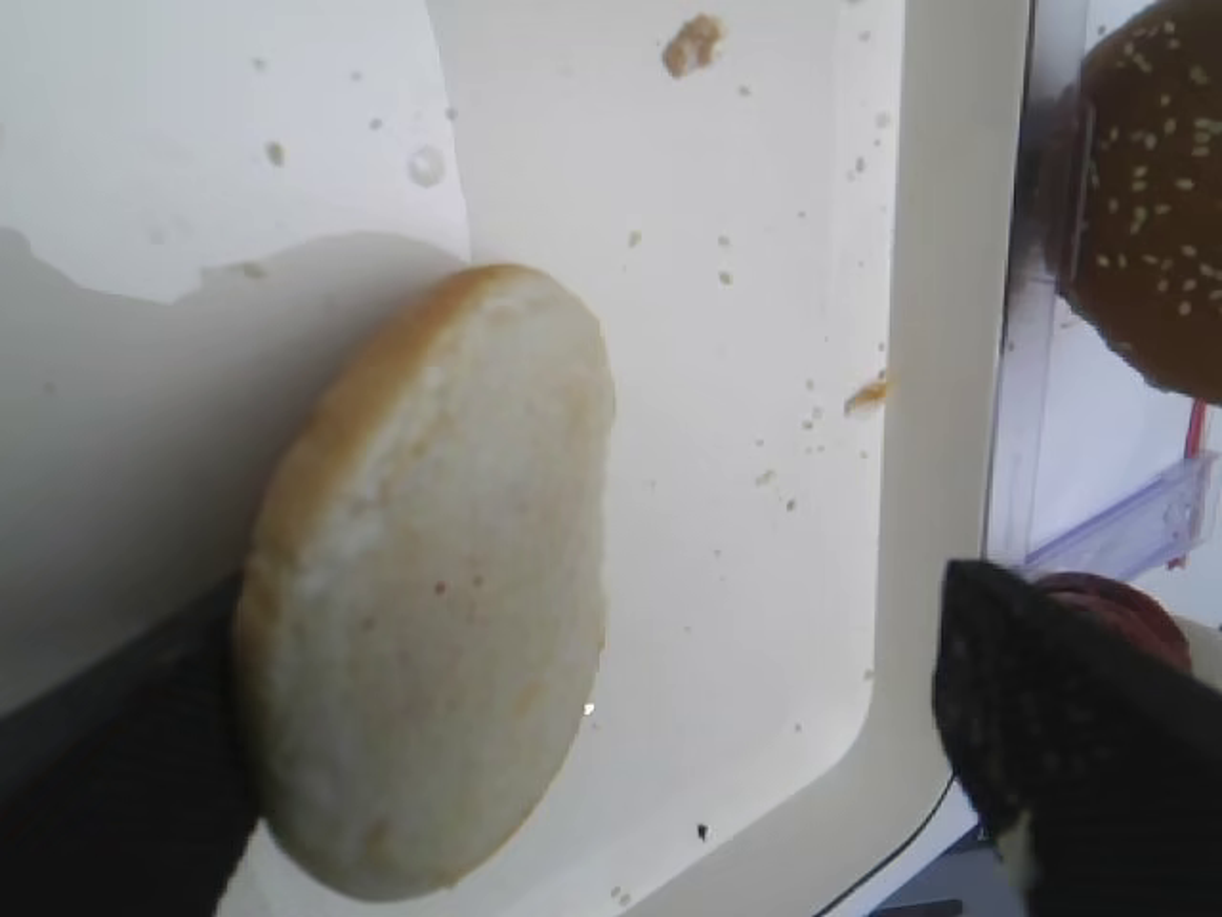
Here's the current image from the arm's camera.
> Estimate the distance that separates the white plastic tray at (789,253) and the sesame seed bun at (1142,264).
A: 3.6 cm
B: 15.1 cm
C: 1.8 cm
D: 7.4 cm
D
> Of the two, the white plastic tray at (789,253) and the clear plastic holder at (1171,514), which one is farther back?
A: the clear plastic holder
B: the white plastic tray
A
